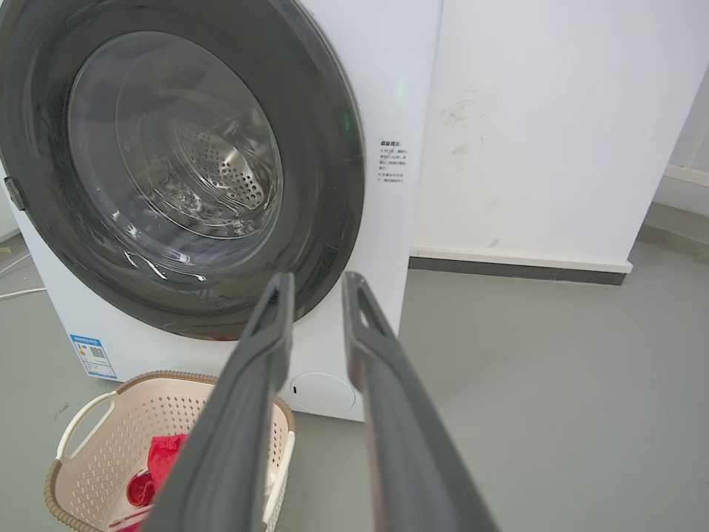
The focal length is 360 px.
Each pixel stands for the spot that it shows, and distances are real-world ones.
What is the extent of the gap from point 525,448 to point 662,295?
73.0cm

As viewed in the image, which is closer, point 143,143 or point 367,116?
point 367,116

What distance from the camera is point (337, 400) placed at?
2.108ft

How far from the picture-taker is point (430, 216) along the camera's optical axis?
1090mm

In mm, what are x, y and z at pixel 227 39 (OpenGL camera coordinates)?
(-123, 219, -337)

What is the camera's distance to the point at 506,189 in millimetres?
1034

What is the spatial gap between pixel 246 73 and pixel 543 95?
0.815m

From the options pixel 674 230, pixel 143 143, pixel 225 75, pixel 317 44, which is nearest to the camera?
pixel 317 44

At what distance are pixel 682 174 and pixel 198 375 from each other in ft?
5.911

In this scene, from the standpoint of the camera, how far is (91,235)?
49.0 centimetres

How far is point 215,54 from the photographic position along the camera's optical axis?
1.160ft

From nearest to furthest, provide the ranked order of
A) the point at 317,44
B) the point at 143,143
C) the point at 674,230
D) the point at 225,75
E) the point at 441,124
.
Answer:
the point at 317,44
the point at 225,75
the point at 143,143
the point at 441,124
the point at 674,230

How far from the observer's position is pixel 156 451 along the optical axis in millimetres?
547

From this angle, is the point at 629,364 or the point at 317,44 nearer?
the point at 317,44

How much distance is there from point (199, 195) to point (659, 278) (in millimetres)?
1321

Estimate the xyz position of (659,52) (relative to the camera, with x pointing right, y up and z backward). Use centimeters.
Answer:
(67.2, 47.2, -85.0)

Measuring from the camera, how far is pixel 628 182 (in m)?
1.001

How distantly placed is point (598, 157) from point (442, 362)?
652 mm

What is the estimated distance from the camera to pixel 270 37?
0.321 metres

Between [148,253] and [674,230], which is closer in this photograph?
[148,253]

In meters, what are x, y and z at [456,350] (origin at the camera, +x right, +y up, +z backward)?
(0.234, -0.197, -0.886)

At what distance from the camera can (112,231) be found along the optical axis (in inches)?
19.88

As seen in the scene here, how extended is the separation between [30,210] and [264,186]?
33.5cm
